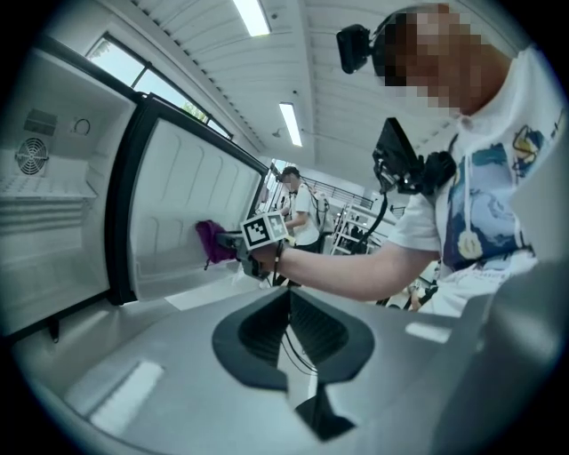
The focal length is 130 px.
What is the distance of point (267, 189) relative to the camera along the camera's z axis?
4.186 m

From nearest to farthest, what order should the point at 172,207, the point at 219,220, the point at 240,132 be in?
the point at 172,207 < the point at 219,220 < the point at 240,132

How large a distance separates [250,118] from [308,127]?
135.5cm

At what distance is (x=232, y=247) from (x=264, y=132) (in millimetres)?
3647

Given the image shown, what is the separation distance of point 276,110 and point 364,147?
1.806 meters

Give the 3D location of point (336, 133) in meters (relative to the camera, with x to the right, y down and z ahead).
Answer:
(0.965, -1.687, 2.152)

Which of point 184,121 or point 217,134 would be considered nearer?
point 184,121

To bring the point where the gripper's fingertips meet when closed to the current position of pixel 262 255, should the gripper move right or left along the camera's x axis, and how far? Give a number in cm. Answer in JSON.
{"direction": "left", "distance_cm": 5.9}

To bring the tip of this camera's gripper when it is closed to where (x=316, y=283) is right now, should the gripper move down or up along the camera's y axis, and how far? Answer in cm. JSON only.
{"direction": "down", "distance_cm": 7.7}

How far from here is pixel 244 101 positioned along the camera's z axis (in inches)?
77.58

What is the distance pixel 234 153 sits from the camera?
306mm

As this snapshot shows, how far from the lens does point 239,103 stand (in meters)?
2.043

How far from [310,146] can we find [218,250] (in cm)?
333.4

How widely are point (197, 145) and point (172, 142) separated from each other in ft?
0.179

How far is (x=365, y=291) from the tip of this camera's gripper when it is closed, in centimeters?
22.2

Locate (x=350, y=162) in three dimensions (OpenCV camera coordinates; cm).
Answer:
(162.3, -152.2, 295.7)

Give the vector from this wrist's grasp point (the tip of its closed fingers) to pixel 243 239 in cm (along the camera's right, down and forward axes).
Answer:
(-10.3, -1.7, 19.0)

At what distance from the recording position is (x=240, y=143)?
314.9 centimetres

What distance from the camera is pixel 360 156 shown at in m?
2.560

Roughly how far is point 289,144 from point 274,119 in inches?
38.18

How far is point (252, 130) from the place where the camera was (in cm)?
305.3

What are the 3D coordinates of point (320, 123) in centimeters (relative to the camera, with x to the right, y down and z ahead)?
(63.4, -179.4, 202.6)

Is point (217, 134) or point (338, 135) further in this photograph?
point (338, 135)

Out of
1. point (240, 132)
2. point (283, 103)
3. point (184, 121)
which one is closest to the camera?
point (184, 121)

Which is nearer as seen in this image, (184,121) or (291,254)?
(184,121)

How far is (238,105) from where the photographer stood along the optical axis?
6.922 ft

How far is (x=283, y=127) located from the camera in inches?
101.10
